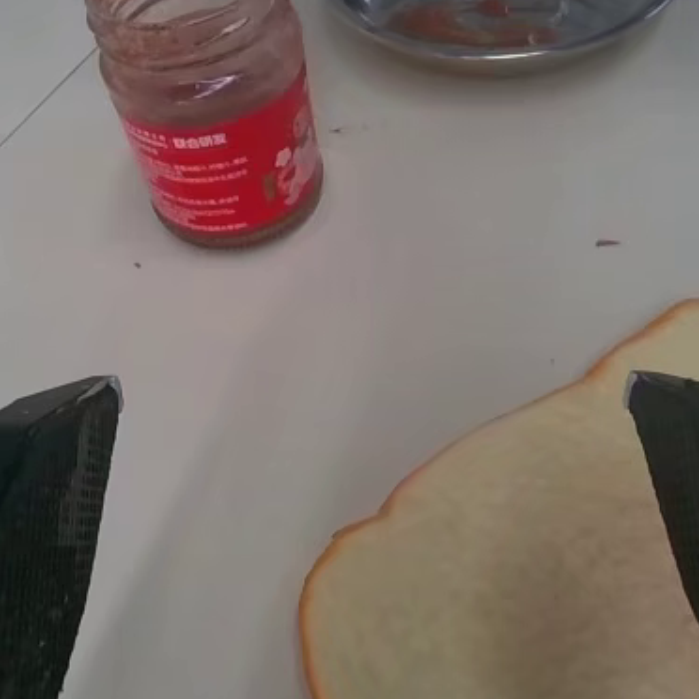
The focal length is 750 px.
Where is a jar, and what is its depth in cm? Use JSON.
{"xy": [203, 55], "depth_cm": 19.0}
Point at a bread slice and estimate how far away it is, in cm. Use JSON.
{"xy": [498, 628], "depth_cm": 16.2}
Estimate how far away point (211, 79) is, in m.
0.194
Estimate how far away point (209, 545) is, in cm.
18.7
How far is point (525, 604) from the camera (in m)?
0.164
